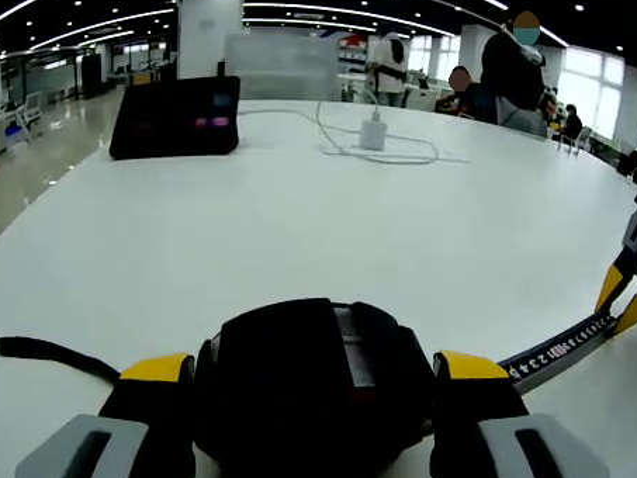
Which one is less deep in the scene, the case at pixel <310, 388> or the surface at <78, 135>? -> case at pixel <310, 388>
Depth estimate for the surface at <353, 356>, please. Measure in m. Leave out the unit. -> 0.074
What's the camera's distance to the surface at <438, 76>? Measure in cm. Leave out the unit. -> 509.9
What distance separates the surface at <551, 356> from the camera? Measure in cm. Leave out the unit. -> 14.9
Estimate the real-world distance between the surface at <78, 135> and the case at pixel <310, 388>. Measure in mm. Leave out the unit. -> 4703
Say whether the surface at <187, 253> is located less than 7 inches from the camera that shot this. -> no
